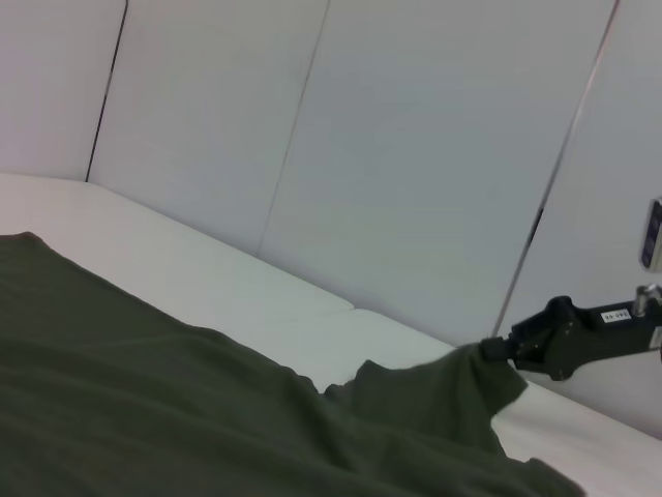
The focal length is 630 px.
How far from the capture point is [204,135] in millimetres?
1020

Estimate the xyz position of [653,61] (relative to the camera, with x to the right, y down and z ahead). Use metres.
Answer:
(0.372, -0.216, 0.719)

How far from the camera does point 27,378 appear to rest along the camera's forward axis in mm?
417

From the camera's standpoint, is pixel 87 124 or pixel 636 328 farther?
pixel 87 124

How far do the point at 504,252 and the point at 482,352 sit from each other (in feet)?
0.831

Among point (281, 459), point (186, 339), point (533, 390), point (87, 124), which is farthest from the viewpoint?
point (87, 124)

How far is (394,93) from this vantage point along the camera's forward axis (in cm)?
86.4

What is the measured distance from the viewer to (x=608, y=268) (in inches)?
29.43

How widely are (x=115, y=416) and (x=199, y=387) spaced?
0.078 m

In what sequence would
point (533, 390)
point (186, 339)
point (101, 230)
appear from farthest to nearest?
point (101, 230) > point (533, 390) > point (186, 339)

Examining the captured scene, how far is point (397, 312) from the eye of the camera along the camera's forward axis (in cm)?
87.1

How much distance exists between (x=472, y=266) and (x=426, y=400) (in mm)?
312

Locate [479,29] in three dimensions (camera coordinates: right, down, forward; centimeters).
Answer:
(19.7, -28.4, 80.8)

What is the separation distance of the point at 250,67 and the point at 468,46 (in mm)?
337

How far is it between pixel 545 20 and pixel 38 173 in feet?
2.650

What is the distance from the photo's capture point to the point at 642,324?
546 mm

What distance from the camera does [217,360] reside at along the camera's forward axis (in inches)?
20.75

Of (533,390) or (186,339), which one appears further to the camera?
(533,390)

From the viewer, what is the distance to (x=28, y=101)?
99.4 centimetres

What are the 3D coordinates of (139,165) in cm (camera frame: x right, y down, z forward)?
(-31.7, -15.0, 108.7)

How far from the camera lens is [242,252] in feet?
3.240

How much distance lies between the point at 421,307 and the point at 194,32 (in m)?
0.570

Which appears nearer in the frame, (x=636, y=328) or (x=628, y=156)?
(x=636, y=328)
